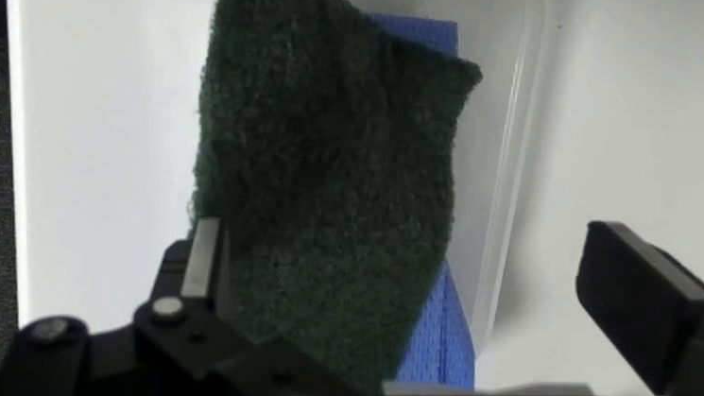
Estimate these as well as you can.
Say which is nearer to the lens: the surface at [115, 357] or the surface at [145, 233].
Answer: the surface at [115, 357]
Is the surface at [186, 26] nearer the camera than the surface at [696, 131], or is it the reverse?
Answer: the surface at [186, 26]
ok so the surface at [62, 161] and the surface at [34, 352], which one is further away from the camera in this shot
Answer: the surface at [62, 161]
From where this photo was taken, how far away is the surface at [125, 113]? Give it in inches.
Answer: ~10.0 inches
Checking: how far is the surface at [34, 352] from the surface at [125, 113]? Give it in inches.
Answer: ~6.6 inches
